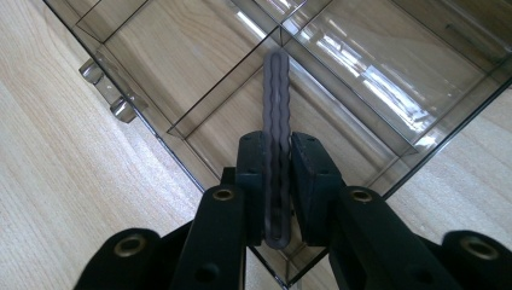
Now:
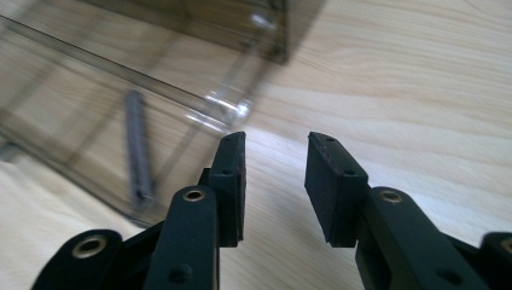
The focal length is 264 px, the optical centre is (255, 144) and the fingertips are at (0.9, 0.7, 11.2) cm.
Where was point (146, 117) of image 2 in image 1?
[290, 103]
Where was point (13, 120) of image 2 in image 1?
[118, 43]
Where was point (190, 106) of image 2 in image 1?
[343, 103]
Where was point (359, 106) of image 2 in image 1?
out of view
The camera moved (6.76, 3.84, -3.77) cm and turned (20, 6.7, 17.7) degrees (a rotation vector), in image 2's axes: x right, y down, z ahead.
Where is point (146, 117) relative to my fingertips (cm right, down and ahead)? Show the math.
Same point in image 1: (290, 103)
Lens distortion: small
Without the rotation = (290, 103) rotated by (-20, -6.7, -17.7) degrees = (259, 191)
Disparity in x = 259 - 146 = 113 px
Pixels from centre = 259 - 255 = 4 px
Depth = (focal length * move right - pixels from centre * move ahead) / disparity = (264 * 6.76 - 4 * (-3.77)) / 113 = (1784.64 - (-15.08)) / 113 = 1799.72 / 113 = 15.9 cm
Right of the camera = (x - centre x) * depth / focal length = (146 - 255) * 15.9 / 264 = -6.6 cm
Down from the camera = (y - centre y) * depth / focal length = (117 - 144) * 15.9 / 264 = -1.6 cm
Offset = (right, down, depth) - fingertips = (-6.6, -1.6, 15.9) - (0.9, 0.7, 11.2) = (-7.5, -2.3, 4.7) cm
Between the fingers? no
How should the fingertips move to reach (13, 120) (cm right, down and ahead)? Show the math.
Same point in image 1: (118, 43)
Lens distortion: small
Without the rotation = (118, 43) rotated by (-20, -6.7, -17.7) degrees = (72, 186)
Disparity in y = 186 - 120 = 66 px
Pixels from centre = 186 - 144 = 42 px
Depth = (focal length * move down - pixels from centre * move ahead) / disparity = (264 * 3.84 - 42 * (-3.77)) / 66 = (1013.76 - (-158.34)) / 66 = 1172.1 / 66 = 17.8 cm
Right of the camera ~ -16.5 cm
Down from the camera ~ -1.7 cm
Offset = (right, down, depth) - fingertips = (-16.5, -1.7, 17.8) - (0.9, 0.7, 11.2) = (-17.4, -2.4, 6.6) cm
Between the fingers? no
